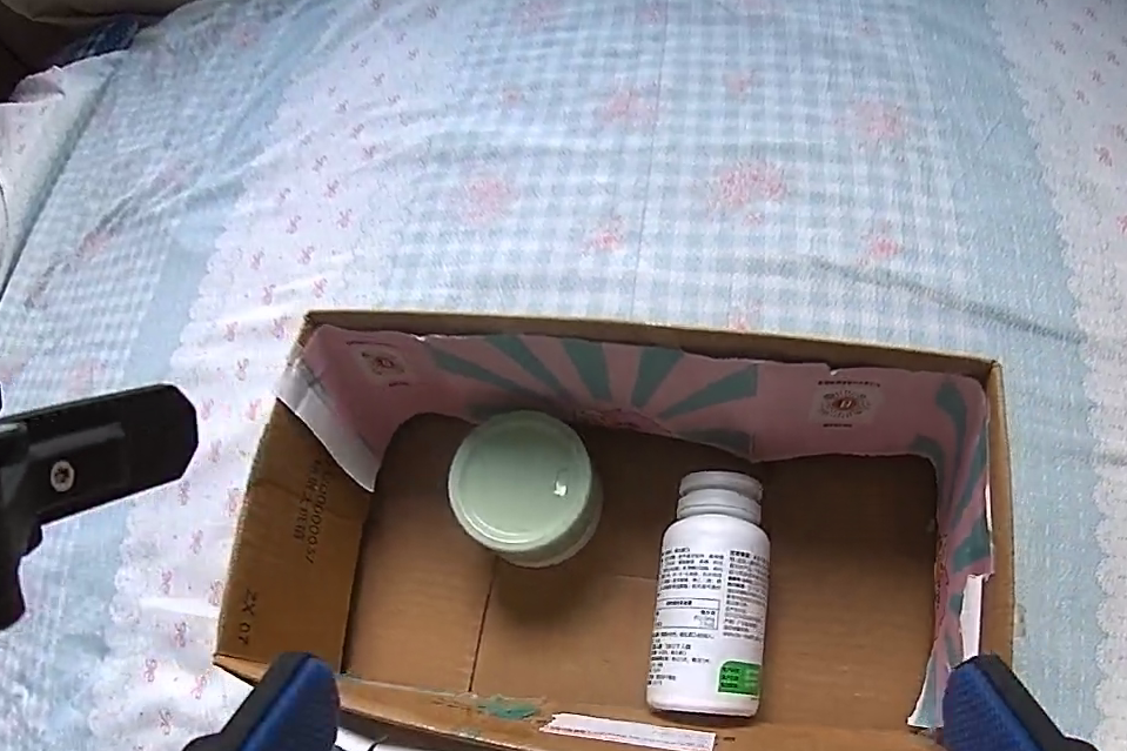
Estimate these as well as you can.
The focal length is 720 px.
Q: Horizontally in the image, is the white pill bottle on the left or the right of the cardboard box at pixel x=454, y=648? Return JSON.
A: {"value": "right"}
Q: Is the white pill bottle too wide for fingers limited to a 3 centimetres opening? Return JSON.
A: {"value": true}
